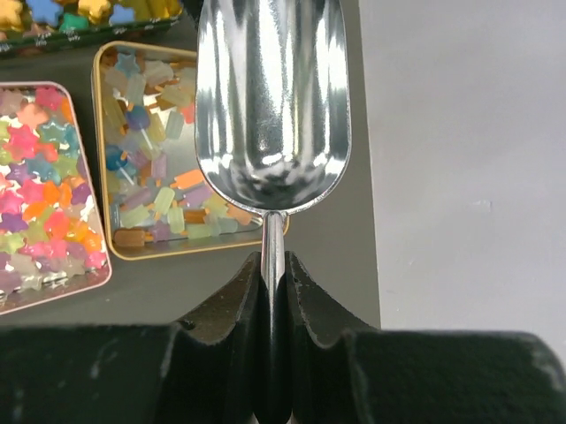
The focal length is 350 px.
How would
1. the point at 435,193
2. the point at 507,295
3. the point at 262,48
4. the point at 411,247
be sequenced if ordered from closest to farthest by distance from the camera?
the point at 262,48
the point at 507,295
the point at 435,193
the point at 411,247

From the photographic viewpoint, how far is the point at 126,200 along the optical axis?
33.4 centimetres

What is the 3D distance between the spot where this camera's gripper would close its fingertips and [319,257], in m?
0.344

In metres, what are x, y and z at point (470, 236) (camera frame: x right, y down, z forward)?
(0.219, 0.025, 0.402)

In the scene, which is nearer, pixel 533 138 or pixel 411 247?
pixel 533 138

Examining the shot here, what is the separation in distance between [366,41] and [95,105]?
13.48 inches

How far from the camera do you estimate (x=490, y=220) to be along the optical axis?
0.377m

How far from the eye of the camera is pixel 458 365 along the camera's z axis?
32 millimetres

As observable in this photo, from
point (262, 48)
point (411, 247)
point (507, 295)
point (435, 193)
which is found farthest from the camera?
point (411, 247)

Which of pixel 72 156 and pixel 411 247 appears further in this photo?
pixel 411 247

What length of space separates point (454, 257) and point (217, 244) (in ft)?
0.953

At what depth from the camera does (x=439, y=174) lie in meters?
0.415

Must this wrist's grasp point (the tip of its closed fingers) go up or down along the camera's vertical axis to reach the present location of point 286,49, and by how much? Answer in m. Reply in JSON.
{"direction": "up", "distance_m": 0.078}

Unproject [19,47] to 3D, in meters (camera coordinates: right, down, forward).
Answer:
(-0.198, -0.127, 0.259)

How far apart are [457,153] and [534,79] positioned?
100mm

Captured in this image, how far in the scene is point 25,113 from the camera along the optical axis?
27.8 centimetres

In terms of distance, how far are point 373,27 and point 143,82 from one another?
11.66 inches

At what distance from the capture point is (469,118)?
367mm

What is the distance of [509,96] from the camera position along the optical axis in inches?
12.92

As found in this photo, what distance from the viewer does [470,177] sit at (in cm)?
38.3

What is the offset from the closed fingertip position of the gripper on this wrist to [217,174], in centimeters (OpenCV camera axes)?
(-2.0, -3.5, -2.4)

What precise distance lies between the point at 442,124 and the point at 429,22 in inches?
4.38

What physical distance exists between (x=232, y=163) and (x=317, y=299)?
0.059 metres

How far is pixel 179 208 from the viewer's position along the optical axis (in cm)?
36.6

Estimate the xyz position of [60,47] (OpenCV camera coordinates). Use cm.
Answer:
(-18.3, -13.8, 28.1)

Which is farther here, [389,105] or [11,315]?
[389,105]

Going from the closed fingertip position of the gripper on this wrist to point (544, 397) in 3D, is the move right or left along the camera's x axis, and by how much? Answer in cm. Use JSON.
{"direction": "right", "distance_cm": 2.7}
